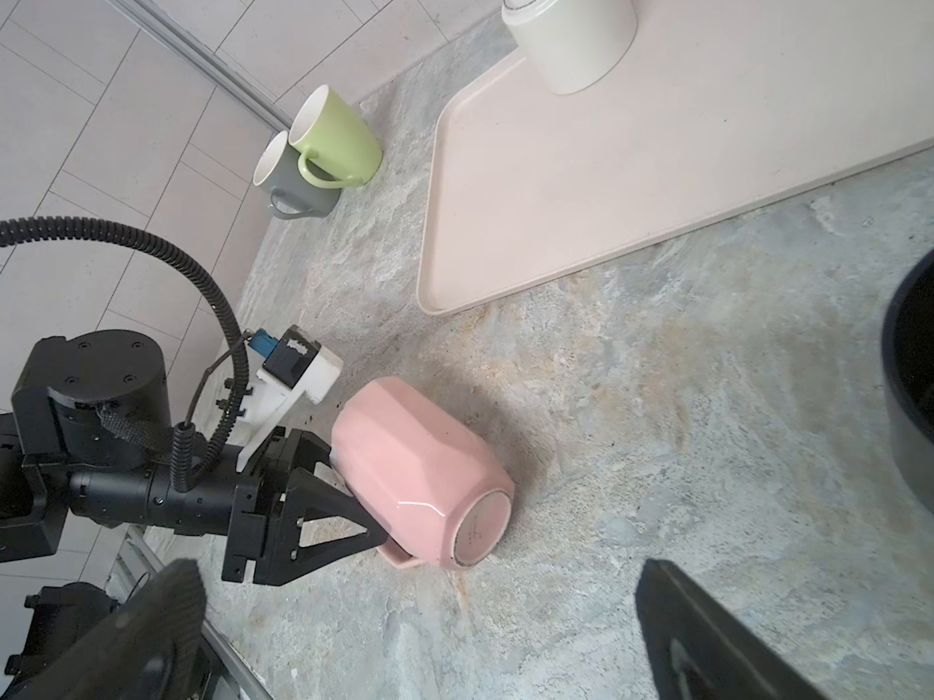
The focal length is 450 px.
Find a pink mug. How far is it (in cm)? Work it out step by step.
Location: (428, 479)
Endpoints: (368, 510), (476, 435)
Apparent span = √((476 - 368)² + (510 - 435)²) = 131 px
Physical span ≈ 8.2 cm
Depth = focal length × physical span / apparent span = 450 × 8.2 / 131 = 28.2 cm
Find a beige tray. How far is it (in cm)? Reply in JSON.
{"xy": [855, 24], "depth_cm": 25.5}
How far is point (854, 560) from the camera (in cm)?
18.2
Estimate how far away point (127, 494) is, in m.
0.29
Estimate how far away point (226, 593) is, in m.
0.48
